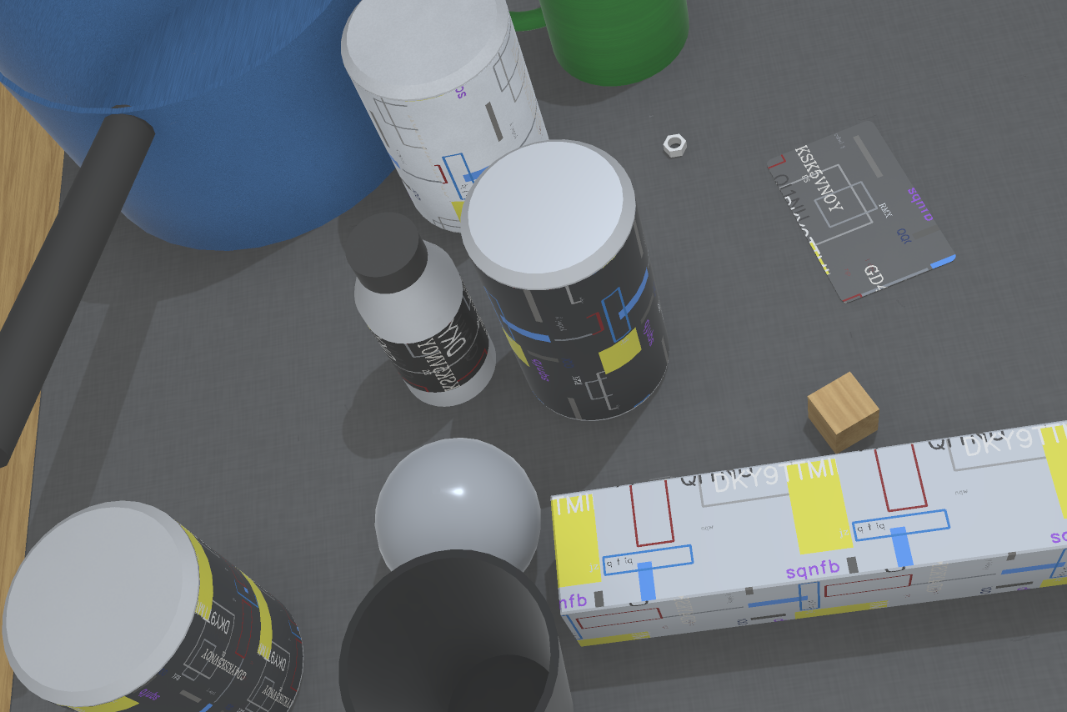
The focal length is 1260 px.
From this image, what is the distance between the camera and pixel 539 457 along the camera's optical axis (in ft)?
1.809

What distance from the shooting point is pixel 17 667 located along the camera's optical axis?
0.434 metres

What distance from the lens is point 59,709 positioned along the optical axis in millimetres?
542

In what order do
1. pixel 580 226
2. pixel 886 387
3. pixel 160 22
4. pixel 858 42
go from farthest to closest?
pixel 160 22
pixel 858 42
pixel 886 387
pixel 580 226

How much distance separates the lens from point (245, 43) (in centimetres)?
70.0

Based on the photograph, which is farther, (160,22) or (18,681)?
(160,22)

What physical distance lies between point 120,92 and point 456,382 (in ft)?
0.958

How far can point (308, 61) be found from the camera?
1.809 ft

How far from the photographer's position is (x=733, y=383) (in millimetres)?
549

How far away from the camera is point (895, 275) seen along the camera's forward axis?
0.556m

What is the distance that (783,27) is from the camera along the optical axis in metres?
0.634

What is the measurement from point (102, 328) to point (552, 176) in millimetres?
283

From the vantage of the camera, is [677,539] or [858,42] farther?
[858,42]

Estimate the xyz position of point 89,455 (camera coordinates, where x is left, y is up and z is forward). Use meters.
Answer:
(0.211, -0.047, 0.599)

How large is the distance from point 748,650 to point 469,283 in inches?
8.54

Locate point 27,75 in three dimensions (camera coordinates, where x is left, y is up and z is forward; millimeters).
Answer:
(250, 139, 624)

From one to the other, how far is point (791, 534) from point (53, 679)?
0.264 meters
